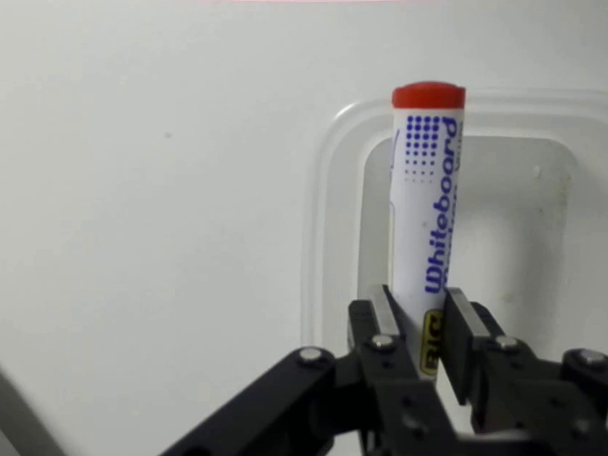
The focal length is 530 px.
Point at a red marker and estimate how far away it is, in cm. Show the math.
Pixel: (428, 216)
Edge pixels: (392, 227), (452, 231)
Size in pixels = sqrt((452 - 392)^2 + (231 - 227)^2) = 60 px
Physical size ≈ 1.7 cm
Depth = focal length * physical size / size in pixels = 530 * 1.7 / 60 = 15.0 cm
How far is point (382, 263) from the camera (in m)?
0.239
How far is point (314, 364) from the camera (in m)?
0.118
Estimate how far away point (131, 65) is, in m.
0.231
